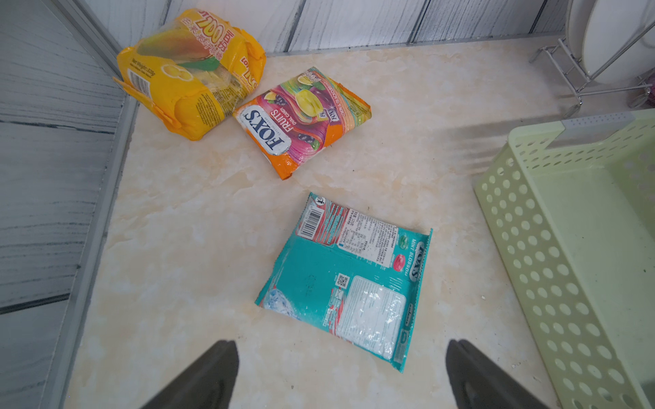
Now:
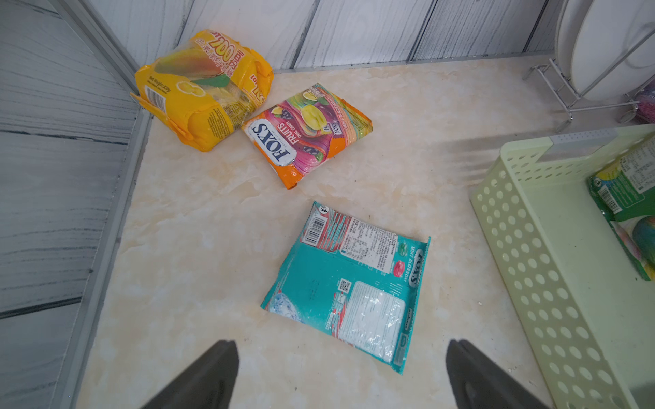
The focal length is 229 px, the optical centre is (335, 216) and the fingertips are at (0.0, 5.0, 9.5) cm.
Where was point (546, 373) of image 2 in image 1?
[551, 368]
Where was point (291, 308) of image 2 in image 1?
[287, 305]
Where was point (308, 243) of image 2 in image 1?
[304, 237]
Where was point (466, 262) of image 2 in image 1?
[469, 255]
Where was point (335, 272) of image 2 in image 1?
[332, 267]
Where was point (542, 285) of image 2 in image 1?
[550, 280]
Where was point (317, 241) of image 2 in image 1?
[314, 234]
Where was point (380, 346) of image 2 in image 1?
[380, 343]
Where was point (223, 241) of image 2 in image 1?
[215, 234]
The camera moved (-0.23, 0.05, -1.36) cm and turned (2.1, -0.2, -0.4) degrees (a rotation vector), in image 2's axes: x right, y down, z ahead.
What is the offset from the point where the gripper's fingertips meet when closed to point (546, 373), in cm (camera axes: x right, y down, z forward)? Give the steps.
In image 1: (551, 368)
Lens distortion: small
With the camera's turn undone = (551, 368) rotated by (-2.1, 0.2, 0.4) degrees = (557, 383)
Shift in x = 557 - 546 = 11 px
Pixels from centre = 557 - 335 = 222 px
Depth = (focal length * move right - pixels from centre * move ahead) / shift = (229 * (-0.23) - 222 * (-1.36)) / 11 = (-52.67 - (-301.92)) / 11 = 249.25 / 11 = 22.7 cm
Right of the camera: about 21.0 cm
Down from the camera: about 14.6 cm
Offset = (right, down, depth) - fingertips = (21.0, 14.6, 22.7) - (0.0, 5.0, 9.5) = (21.0, 9.6, 13.2) cm
Between the fingers? no
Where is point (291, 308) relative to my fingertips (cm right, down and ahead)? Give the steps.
In image 1: (287, 305)
Lens distortion: small
With the camera's turn undone = (287, 305) rotated by (-2.1, 0.2, 0.4) degrees = (286, 314)
Shift in y = 314 - 308 = 6 px, too small to triangulate
Depth by eye: about 24.4 cm
Right of the camera: about -4.7 cm
Down from the camera: about 9.2 cm
Offset = (right, down, depth) - fingertips = (-4.7, 9.2, 24.4) - (0.0, 5.0, 9.5) = (-4.7, 4.2, 14.9) cm
Between the fingers? no
